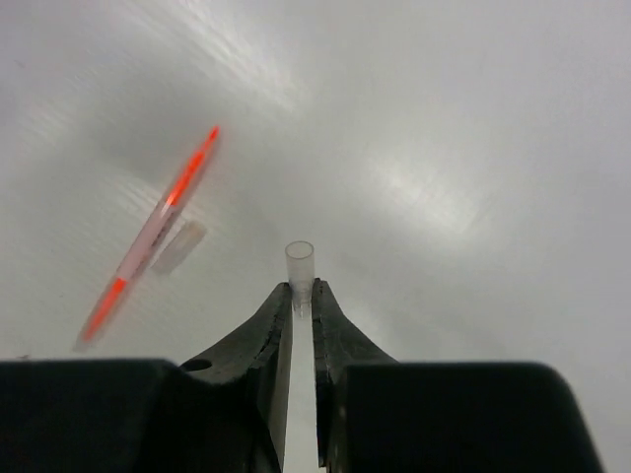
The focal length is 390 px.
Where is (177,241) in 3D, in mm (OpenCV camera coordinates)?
(-73, 1, 205)

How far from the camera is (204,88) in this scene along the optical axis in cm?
18.9

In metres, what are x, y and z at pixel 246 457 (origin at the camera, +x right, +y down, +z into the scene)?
(-0.012, 0.038, 0.067)

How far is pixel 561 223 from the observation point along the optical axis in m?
0.201

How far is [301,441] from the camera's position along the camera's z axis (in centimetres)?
22.9

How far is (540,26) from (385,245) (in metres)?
0.127

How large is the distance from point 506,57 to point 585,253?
4.31 inches

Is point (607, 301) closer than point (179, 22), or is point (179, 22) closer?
point (179, 22)

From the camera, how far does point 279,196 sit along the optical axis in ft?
0.654

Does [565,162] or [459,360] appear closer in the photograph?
[565,162]

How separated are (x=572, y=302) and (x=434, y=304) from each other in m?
0.075

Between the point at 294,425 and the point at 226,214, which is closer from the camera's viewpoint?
the point at 226,214

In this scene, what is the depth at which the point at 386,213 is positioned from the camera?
0.659ft

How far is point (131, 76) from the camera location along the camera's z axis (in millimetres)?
188

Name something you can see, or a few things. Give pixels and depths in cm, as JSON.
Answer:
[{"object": "held cap", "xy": [299, 264], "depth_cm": 13.1}]

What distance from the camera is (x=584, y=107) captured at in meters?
0.189

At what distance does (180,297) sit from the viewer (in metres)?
0.211

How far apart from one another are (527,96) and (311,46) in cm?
10.8
